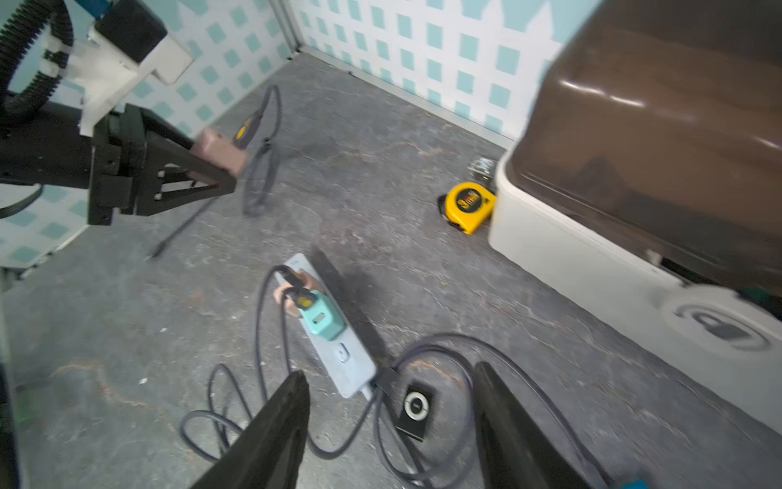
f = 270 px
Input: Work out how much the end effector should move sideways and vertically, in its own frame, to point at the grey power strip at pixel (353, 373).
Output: Left by 3.3 cm, down by 14.5 cm.
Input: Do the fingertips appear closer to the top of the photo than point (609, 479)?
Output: Yes.
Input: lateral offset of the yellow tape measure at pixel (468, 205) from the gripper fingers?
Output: Right by 10.1 cm.
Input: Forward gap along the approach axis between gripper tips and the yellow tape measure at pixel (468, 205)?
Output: 25.8 cm.
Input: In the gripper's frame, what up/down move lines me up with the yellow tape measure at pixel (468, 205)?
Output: Down by 3.1 cm.
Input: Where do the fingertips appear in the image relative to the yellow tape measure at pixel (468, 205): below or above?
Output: Below.
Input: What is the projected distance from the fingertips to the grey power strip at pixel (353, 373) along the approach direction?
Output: 12.2 cm.
